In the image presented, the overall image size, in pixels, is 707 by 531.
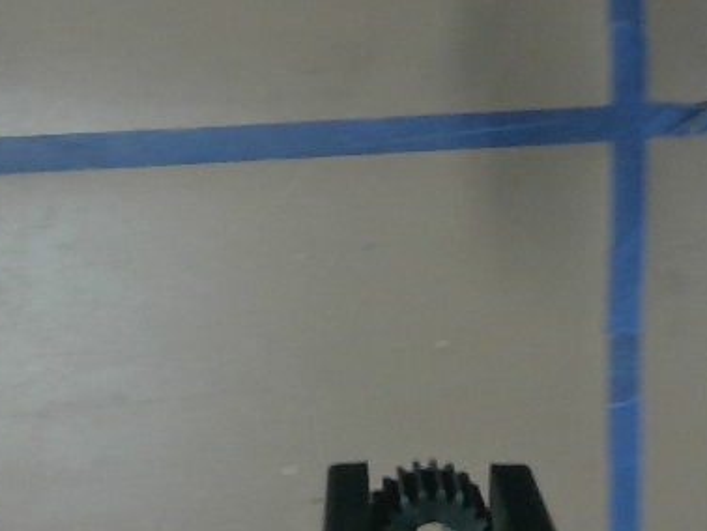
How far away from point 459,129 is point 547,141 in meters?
0.025

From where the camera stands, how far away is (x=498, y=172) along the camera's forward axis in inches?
9.44

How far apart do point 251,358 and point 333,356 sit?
0.078 ft

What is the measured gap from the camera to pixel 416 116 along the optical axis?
234 millimetres

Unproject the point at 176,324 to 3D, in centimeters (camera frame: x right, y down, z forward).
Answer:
(-5.0, 1.7, 24.9)

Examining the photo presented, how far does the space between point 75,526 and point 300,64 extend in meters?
0.153

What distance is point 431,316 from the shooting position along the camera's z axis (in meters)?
0.252

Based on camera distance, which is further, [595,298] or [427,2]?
[595,298]

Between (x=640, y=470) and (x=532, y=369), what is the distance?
49 mm

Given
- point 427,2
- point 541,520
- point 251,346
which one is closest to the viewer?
point 541,520

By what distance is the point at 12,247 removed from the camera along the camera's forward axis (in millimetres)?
240

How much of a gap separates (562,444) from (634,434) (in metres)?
0.022

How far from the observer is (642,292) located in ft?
0.829

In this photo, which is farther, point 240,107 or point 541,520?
point 240,107

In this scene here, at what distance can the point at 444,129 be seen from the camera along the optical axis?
23.5 cm

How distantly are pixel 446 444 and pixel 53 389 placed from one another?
0.379 feet

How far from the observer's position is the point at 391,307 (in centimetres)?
25.1

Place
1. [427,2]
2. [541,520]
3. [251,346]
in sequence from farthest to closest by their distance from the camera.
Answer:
[251,346] > [427,2] > [541,520]

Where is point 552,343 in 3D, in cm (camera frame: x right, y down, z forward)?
(5.8, 2.3, 25.6)

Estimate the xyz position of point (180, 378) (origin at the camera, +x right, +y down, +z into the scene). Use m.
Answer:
(-0.050, 0.032, 0.254)

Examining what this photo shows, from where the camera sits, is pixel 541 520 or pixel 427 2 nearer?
pixel 541 520

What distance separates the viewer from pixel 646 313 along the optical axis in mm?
255

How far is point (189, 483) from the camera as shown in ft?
0.868
